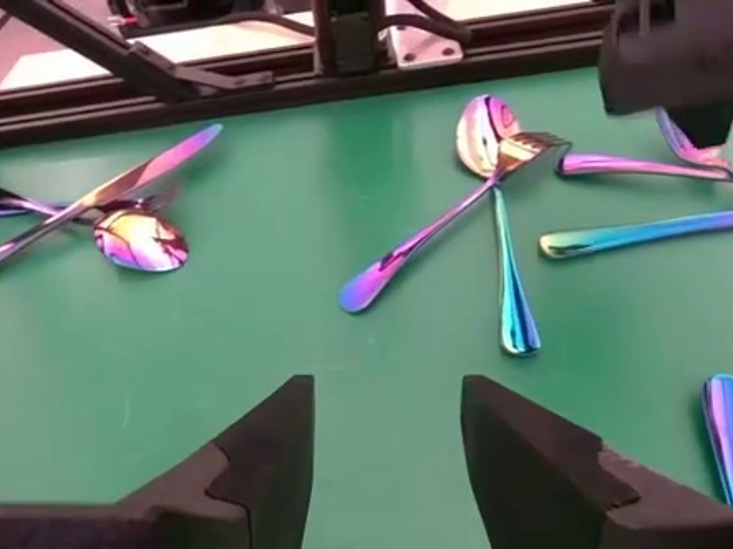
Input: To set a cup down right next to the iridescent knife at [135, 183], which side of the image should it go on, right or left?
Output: left
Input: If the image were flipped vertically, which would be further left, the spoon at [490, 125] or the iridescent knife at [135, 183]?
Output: the iridescent knife
